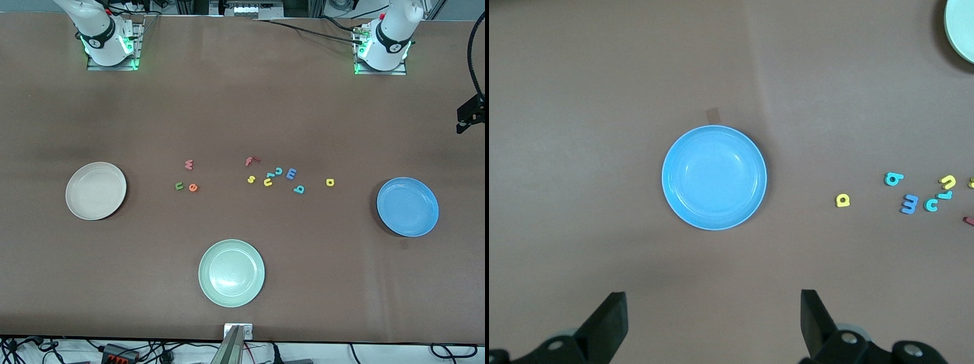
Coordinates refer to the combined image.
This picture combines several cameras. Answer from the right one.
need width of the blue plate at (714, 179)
About 19.9 centimeters
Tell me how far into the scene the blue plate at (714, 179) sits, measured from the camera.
About 57.0 centimeters
